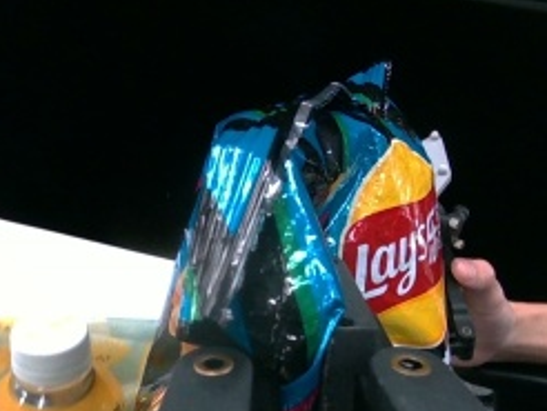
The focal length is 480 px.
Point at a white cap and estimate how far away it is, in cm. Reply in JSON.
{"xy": [50, 341], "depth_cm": 18.8}
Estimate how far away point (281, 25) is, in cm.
106.4
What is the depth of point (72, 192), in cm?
136.1
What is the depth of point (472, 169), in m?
1.131
